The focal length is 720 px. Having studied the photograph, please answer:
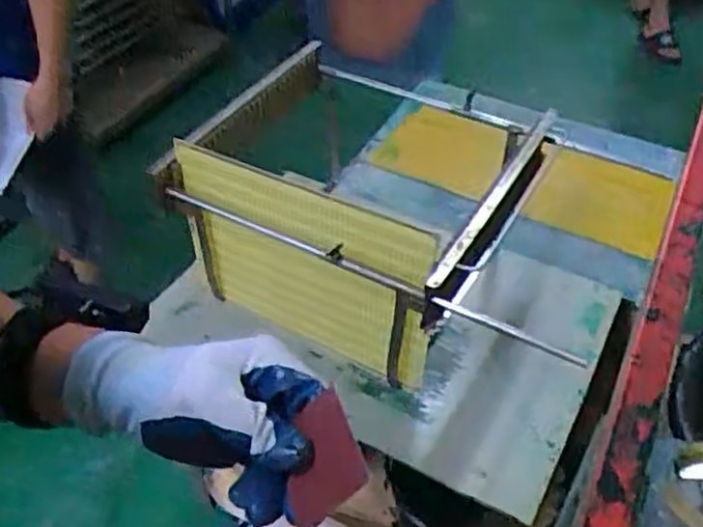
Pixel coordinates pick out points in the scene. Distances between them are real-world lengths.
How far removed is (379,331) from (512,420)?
224mm

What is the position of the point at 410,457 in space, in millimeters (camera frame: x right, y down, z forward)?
(83, 271, 1015)

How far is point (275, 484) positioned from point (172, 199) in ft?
2.42

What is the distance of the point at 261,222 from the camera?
40.15 inches

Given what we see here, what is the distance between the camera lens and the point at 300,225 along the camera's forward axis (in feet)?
3.23

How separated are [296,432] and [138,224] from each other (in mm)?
1195

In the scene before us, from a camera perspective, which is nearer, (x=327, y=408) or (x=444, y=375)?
(x=327, y=408)

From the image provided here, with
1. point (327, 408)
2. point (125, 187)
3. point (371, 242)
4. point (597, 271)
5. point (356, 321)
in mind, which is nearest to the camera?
point (327, 408)

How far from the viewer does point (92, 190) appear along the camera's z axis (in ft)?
4.79

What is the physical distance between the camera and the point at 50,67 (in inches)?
52.05

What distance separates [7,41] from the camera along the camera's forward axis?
51.33 inches

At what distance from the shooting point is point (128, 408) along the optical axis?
0.42m

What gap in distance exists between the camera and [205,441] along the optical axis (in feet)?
1.34

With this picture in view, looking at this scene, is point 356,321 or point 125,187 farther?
point 125,187

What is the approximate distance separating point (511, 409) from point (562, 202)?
2.371 ft

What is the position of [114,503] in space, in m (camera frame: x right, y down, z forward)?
(-0.510, 0.516, 1.557)

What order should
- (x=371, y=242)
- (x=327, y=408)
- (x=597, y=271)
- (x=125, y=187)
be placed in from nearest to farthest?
(x=327, y=408)
(x=371, y=242)
(x=597, y=271)
(x=125, y=187)

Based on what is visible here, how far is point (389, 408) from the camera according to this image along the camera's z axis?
1068 mm

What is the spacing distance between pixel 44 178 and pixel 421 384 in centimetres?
84.6

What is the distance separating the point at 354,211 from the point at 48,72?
2.432 feet

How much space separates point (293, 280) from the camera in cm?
109.0

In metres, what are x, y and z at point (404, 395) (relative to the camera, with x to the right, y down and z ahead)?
(0.078, 0.194, 1.068)
